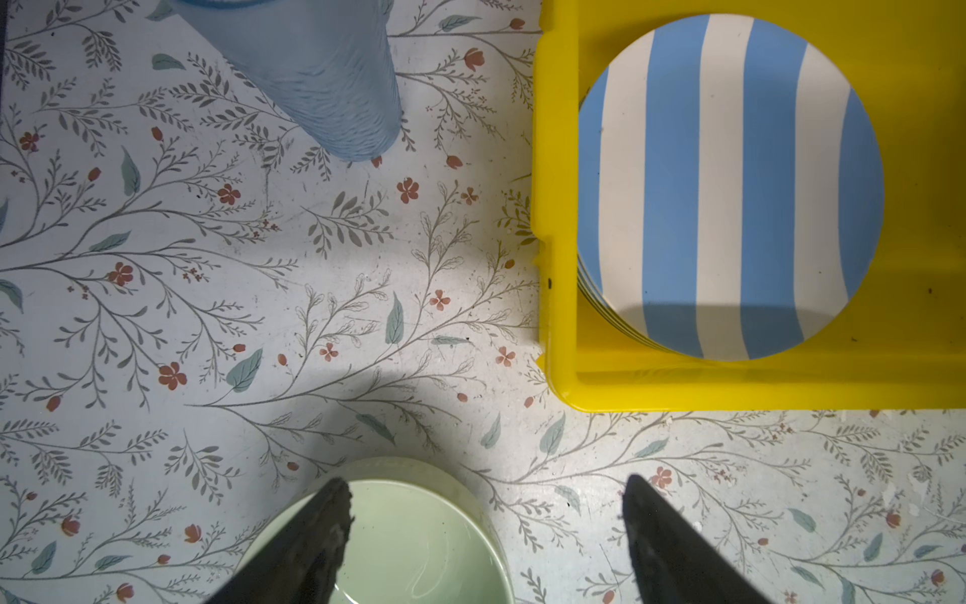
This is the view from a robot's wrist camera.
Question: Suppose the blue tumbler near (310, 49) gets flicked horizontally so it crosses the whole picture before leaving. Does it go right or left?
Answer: Right

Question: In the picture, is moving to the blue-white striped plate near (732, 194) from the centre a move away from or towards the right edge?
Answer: Towards

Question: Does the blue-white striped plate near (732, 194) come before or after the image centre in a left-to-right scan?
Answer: After

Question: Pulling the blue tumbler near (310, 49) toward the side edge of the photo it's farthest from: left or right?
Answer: Right

